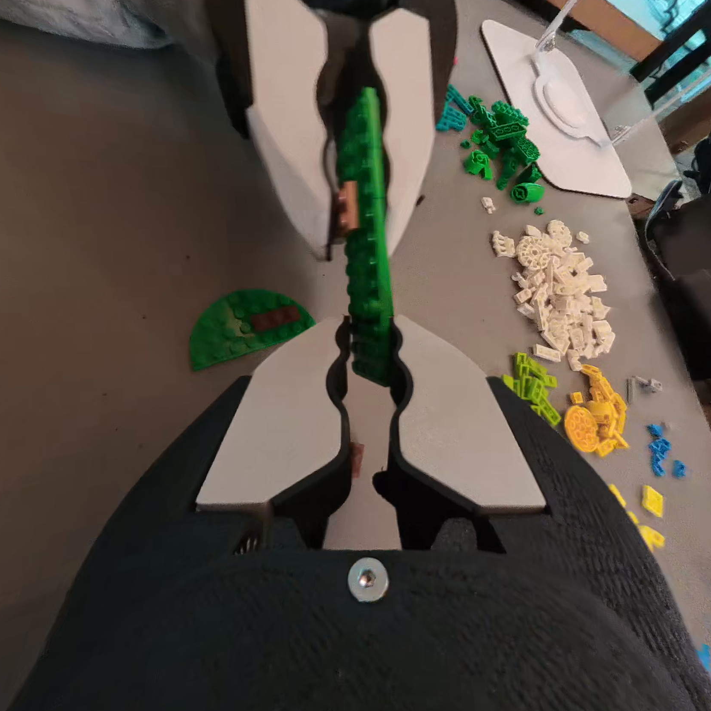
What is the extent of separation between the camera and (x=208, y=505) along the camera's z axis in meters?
0.07

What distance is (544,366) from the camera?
0.827ft

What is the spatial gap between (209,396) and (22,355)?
0.07 m

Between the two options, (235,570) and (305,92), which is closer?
(235,570)

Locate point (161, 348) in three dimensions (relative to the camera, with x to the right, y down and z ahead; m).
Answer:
(-0.087, -0.004, 0.160)

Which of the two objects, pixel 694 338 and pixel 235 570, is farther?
pixel 694 338

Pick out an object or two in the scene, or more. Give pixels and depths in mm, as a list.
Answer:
- green half-round plate (236, 330): 171 mm
- small brown brick (348, 205): 119 mm
- table (93, 196): 167 mm

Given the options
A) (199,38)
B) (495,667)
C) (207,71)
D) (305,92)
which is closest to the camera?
(495,667)

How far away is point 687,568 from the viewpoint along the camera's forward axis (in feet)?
0.81

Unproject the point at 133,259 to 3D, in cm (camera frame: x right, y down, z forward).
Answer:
(-10.4, -4.6, 16.6)

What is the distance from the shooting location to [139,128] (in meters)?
0.18

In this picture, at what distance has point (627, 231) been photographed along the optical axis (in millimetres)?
359

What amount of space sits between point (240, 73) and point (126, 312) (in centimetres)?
10.9

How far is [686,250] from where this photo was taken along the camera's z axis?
1.320 feet

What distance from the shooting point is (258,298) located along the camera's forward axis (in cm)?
18.0

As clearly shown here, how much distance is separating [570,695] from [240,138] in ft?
0.84

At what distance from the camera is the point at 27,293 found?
0.483 ft

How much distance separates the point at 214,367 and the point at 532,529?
0.15m
